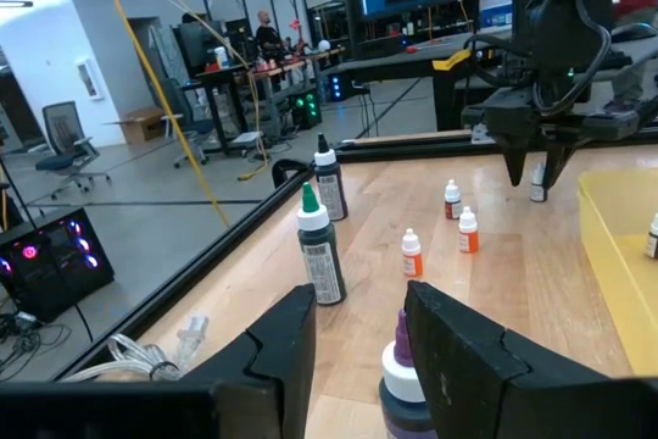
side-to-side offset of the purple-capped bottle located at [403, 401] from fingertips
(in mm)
right 35 mm
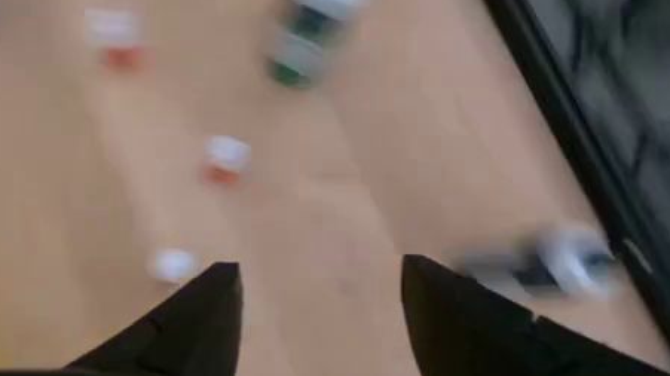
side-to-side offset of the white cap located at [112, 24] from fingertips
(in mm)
left 107 mm
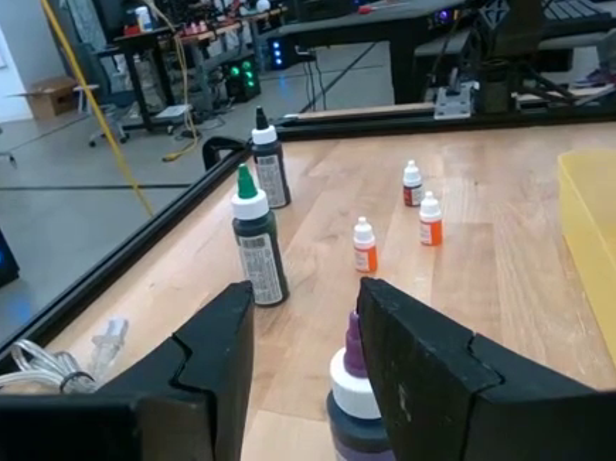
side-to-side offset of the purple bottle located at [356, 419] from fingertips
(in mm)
right 35 mm
